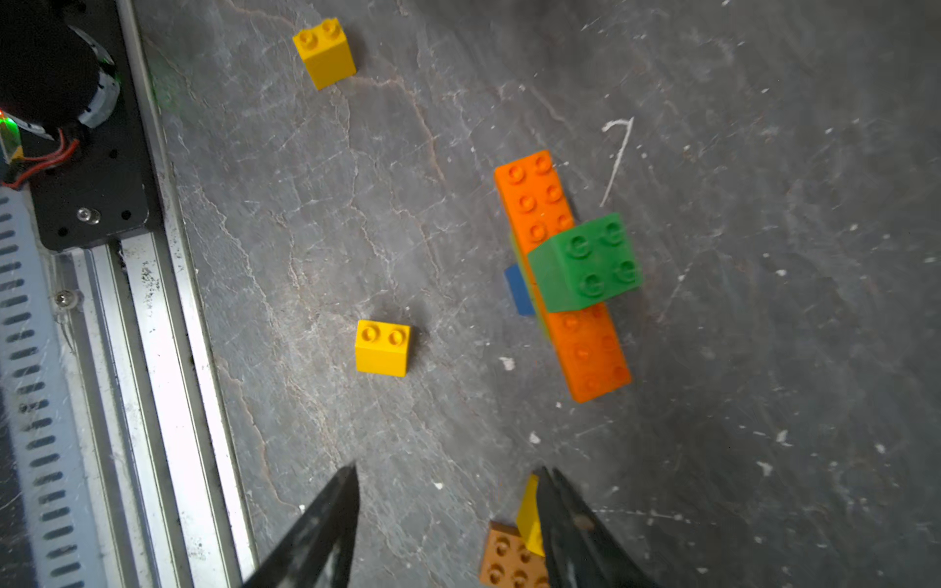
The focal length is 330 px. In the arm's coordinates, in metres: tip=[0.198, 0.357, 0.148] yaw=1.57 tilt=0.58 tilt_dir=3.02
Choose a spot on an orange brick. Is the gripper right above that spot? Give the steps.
Orange brick: at (583, 335)
Going straight down, the gripper lands at: (439, 396)
Error right in the picture ≈ 0.075 m
Error up in the picture ≈ 0.039 m
Picture right, in the arm's axes = (cos(yaw), sin(yaw)) = (cos(1.57), sin(1.57)) = (0.001, 1.000)
Picture up, in the arm's axes = (-sin(yaw), cos(yaw)) = (-1.000, 0.001)
Move = error right × picture right + error up × picture up = 0.075 × (0.001, 1.000) + 0.039 × (-1.000, 0.001) = (-0.039, 0.075) m
New position = tip + move = (0.198, 0.357) + (-0.039, 0.075) = (0.159, 0.432) m
Length of the move = √((-0.039)² + 0.075²) = 0.085 m
Lined up (within 0.02 m)? 0.085 ≥ 0.02, so no
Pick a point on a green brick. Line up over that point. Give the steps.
Green brick: at (583, 264)
Going straight down, the gripper lands at: (439, 396)
Error right in the picture ≈ 0.058 m
Error up in the picture ≈ 0.068 m
Picture right, in the arm's axes = (cos(yaw), sin(yaw)) = (cos(1.57), sin(1.57)) = (0.001, 1.000)
Picture up, in the arm's axes = (-sin(yaw), cos(yaw)) = (-1.000, 0.001)
Move = error right × picture right + error up × picture up = 0.058 × (0.001, 1.000) + 0.068 × (-1.000, 0.001) = (-0.068, 0.058) m
New position = tip + move = (0.198, 0.357) + (-0.068, 0.058) = (0.130, 0.415) m
Length of the move = √((-0.068)² + 0.058²) = 0.089 m
Lined up before the move (within 0.02 m)? 0.089 ≥ 0.02, so no
